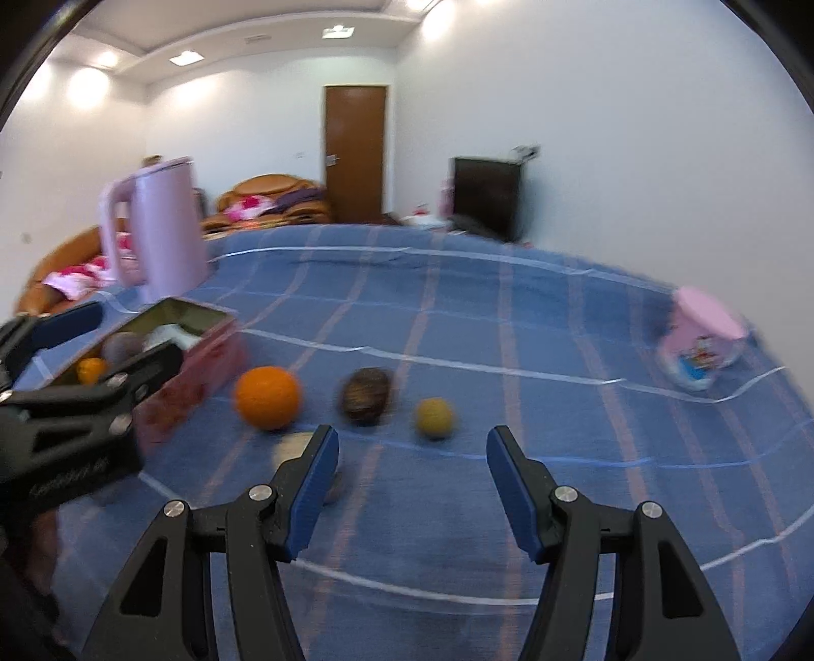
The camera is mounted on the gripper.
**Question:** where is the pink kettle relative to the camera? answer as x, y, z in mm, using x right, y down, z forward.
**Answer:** (-350, -155, 354)

